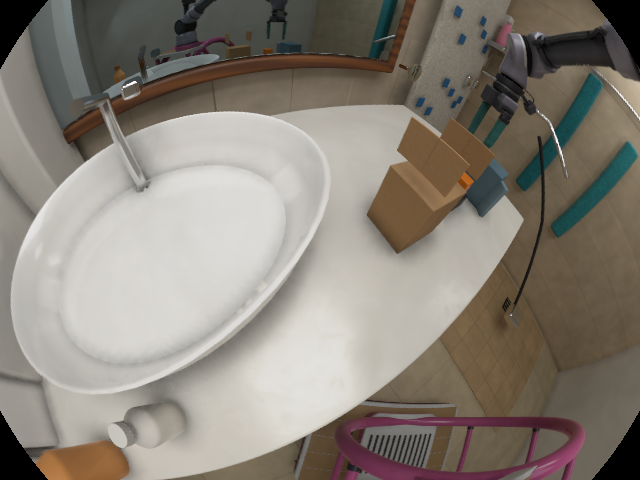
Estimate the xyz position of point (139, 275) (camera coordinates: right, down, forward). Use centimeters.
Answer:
(-30.4, 6.0, 27.7)

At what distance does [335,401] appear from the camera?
0.245 metres

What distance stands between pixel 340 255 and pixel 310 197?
0.109 metres

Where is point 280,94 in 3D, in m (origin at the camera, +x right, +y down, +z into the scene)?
(-0.153, -0.565, 0.709)

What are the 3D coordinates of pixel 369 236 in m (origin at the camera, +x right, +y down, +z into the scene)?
(0.092, -0.006, 0.398)

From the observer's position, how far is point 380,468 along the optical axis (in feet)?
0.753

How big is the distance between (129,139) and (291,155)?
1.214 ft

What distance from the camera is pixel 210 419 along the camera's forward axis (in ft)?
0.662

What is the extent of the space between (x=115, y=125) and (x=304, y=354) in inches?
19.98

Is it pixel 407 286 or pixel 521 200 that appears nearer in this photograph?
pixel 407 286

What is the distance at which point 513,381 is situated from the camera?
979 mm

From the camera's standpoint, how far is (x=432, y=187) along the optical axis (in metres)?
0.305

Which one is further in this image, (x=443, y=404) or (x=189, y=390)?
(x=443, y=404)

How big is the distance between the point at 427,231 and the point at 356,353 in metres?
0.258

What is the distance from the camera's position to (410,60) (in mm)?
799

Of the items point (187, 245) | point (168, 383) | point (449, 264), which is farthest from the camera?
point (449, 264)

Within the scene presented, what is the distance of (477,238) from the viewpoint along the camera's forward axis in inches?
17.61

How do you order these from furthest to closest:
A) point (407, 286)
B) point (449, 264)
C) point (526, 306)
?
point (526, 306) → point (449, 264) → point (407, 286)

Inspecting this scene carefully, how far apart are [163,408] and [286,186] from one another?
0.408 m

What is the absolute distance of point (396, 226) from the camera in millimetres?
359

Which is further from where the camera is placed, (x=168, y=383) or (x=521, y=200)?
(x=521, y=200)

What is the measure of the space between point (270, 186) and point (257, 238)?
121mm

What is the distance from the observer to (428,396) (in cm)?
95.7
